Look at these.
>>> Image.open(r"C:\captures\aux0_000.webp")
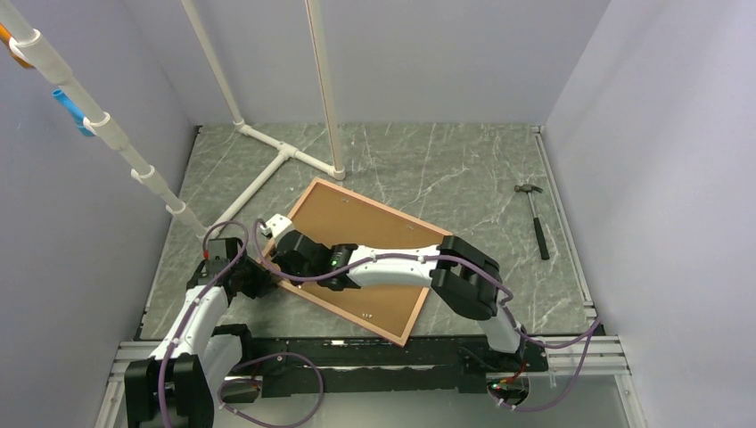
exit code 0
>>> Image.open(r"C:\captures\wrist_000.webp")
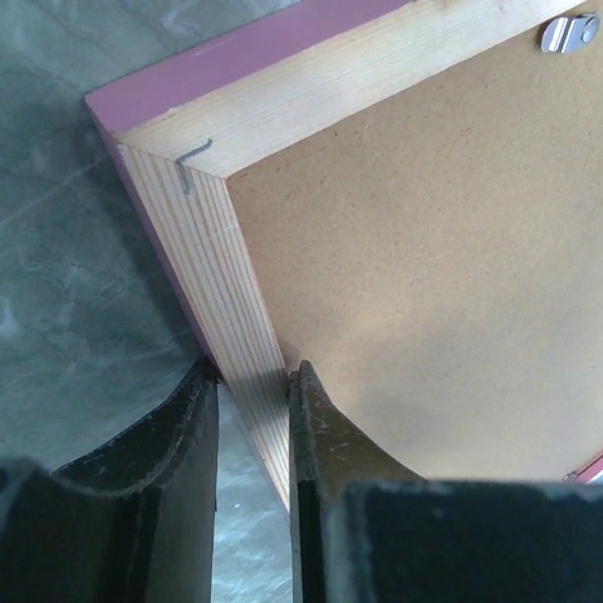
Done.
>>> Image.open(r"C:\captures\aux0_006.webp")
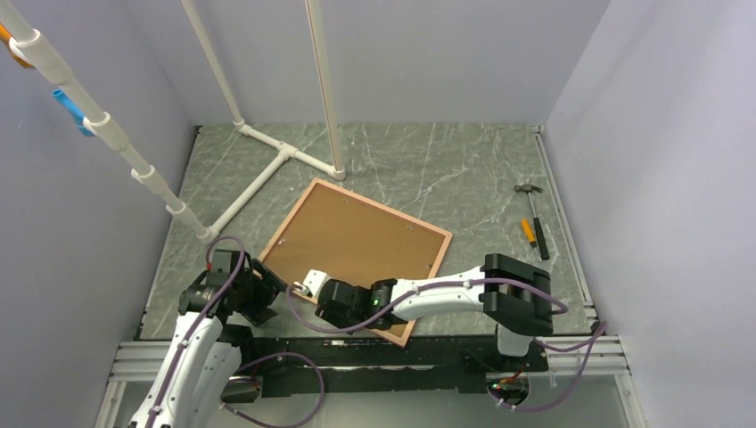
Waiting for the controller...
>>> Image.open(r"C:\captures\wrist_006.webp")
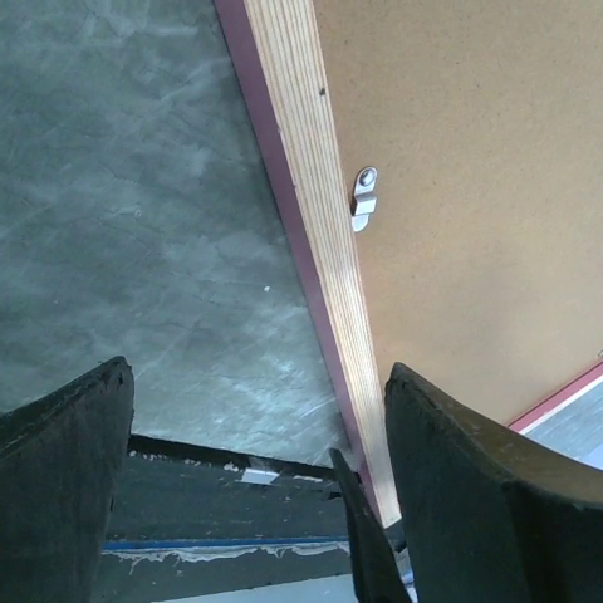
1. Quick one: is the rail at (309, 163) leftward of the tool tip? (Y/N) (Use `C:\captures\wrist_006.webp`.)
N.
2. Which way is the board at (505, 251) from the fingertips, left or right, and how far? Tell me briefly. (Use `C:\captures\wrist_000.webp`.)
Around 7.8 centimeters to the right.
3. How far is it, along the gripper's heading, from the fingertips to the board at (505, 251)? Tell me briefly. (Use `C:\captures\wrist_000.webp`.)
Estimated 4.3 centimeters.
